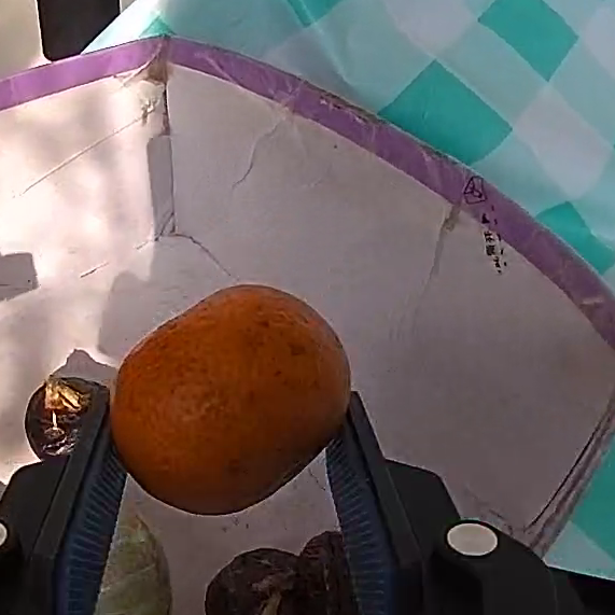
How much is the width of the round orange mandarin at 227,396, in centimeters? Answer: roughly 4.1 cm
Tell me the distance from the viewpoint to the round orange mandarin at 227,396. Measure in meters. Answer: roughly 0.098 m
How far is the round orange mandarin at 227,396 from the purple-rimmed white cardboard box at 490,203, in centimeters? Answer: roughly 14.1 cm
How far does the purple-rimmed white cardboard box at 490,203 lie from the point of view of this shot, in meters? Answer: roughly 0.204 m
